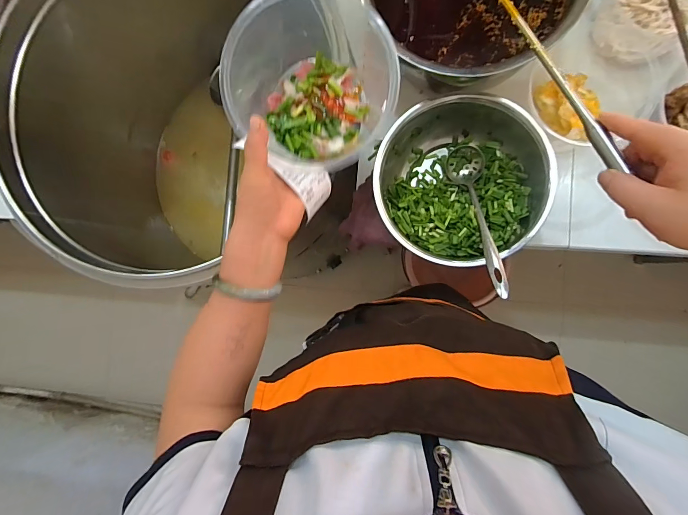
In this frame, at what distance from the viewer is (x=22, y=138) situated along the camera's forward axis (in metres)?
0.680

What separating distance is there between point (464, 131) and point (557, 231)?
0.234 metres

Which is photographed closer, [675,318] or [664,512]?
[664,512]

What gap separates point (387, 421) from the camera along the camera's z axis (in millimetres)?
248

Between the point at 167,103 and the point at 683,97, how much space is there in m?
1.128

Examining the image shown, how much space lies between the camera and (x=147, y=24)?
0.846 meters

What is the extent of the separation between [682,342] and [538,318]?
45.9 centimetres

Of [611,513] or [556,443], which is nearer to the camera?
[611,513]

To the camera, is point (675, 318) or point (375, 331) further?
point (675, 318)

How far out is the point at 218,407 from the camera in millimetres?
361

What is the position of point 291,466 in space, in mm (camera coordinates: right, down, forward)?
(-35, 139, 239)

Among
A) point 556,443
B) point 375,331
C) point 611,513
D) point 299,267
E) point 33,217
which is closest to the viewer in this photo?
point 611,513

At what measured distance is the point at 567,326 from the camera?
1.448 meters

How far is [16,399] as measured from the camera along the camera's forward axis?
5.087ft

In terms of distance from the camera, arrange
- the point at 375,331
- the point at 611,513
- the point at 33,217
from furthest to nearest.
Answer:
1. the point at 33,217
2. the point at 375,331
3. the point at 611,513

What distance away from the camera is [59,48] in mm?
719

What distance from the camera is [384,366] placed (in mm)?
291

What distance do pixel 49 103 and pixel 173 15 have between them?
35.8 cm

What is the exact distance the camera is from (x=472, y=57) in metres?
0.527

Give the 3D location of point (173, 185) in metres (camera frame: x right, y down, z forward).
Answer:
(-0.507, -0.213, 1.067)

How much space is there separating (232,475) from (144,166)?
3.322 ft

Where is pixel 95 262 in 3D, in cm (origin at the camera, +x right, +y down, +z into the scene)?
(-43.6, 1.0, 63.0)

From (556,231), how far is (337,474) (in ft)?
1.862
